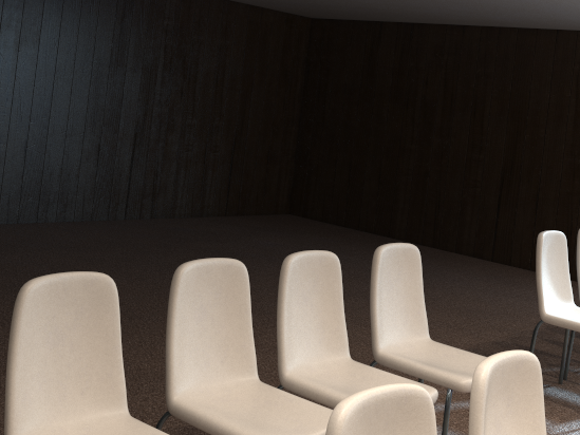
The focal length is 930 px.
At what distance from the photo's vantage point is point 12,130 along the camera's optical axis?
330 inches

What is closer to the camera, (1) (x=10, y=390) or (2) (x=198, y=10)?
(1) (x=10, y=390)

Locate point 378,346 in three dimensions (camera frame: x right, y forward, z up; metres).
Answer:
(0.37, 4.01, -0.53)

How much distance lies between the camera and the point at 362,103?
10.9 meters

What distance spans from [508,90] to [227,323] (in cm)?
700

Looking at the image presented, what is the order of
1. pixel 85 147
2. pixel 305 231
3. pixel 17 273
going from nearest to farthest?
pixel 17 273, pixel 85 147, pixel 305 231

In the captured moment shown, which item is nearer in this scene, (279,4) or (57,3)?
(57,3)

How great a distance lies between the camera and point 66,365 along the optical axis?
282 cm

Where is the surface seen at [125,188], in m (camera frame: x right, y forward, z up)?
(-1.70, 9.54, 0.30)

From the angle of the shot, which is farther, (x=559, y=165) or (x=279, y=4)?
(x=279, y=4)

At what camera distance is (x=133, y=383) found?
184 inches

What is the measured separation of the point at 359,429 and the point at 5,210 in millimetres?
7058

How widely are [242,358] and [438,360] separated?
1062 millimetres

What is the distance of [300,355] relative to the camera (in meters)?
3.66

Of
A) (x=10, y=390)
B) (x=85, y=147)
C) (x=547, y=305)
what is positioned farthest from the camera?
(x=85, y=147)

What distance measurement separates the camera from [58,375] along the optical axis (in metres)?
2.79

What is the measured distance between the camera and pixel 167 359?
3.12 meters

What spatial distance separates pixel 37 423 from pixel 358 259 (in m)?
6.48

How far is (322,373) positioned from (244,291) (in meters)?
0.52

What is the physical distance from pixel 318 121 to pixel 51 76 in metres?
3.77

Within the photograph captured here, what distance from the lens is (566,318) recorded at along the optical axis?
518 centimetres

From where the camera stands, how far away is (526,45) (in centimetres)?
952

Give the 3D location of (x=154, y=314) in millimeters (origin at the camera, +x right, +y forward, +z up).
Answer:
(-866, 6049, -606)
